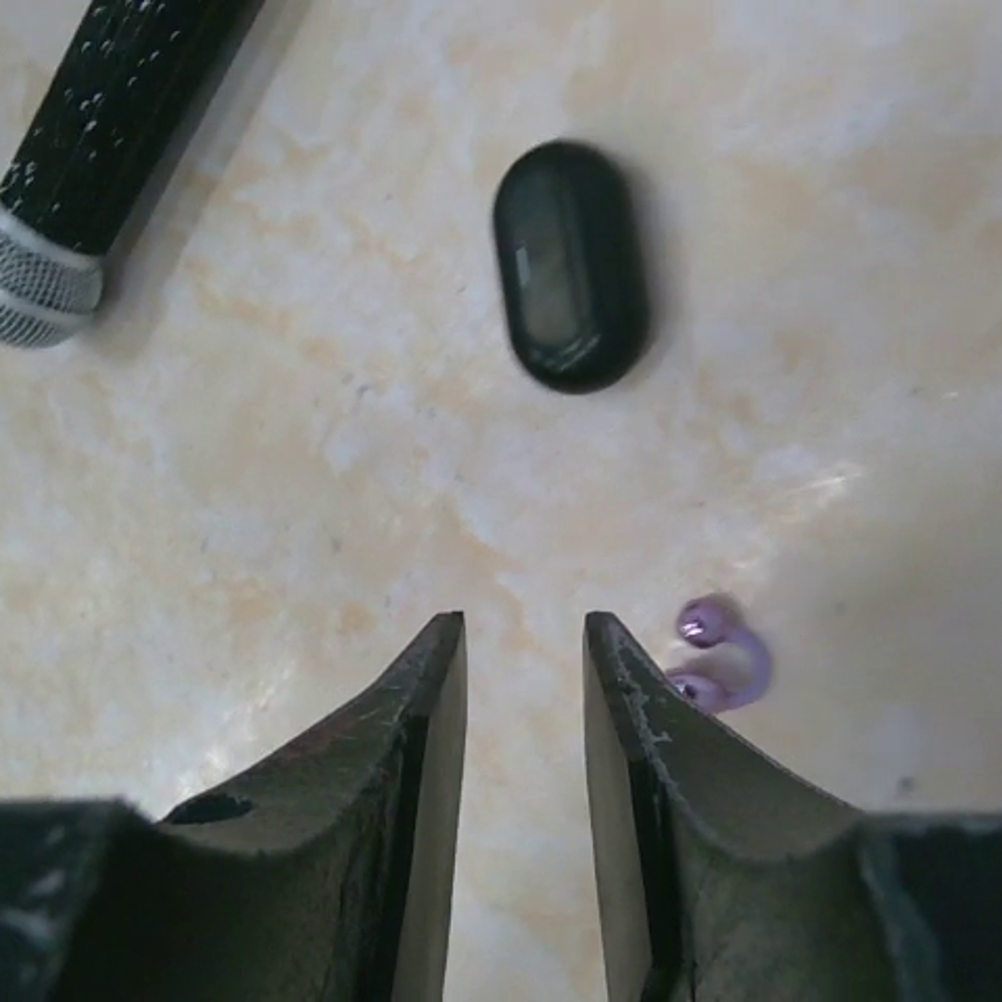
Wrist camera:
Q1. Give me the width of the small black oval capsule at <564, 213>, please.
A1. The small black oval capsule at <564, 213>: about 0.036 meters.

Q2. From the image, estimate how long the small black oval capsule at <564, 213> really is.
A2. Maybe 0.064 meters.

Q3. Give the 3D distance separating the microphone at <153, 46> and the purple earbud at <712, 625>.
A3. Estimated: 0.256 meters.

